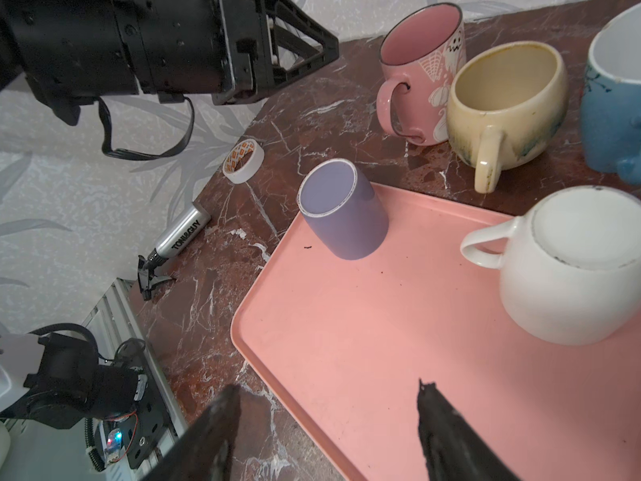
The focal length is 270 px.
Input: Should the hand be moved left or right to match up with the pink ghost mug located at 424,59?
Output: Easy: right.
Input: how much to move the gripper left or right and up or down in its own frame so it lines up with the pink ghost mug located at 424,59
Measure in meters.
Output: The gripper should go 0.102 meters right and 0.119 meters up.
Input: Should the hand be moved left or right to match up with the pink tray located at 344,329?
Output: Easy: right.
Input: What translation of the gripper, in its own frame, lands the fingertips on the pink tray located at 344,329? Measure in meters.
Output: In the end effector's own frame, reaching the pink tray located at 344,329 takes a move of 0.025 meters right, 0.132 meters down and 0.170 meters forward.
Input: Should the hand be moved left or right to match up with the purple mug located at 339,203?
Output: Easy: right.
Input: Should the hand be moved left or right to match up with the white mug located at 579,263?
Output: Easy: right.
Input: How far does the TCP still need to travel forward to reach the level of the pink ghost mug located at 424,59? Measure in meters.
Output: That'd be 0.252 meters.
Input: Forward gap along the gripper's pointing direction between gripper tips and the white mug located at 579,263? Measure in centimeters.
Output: I'd say 6.2 centimeters.
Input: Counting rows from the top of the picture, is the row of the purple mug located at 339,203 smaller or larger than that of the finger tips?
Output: The row number is smaller for the purple mug located at 339,203.
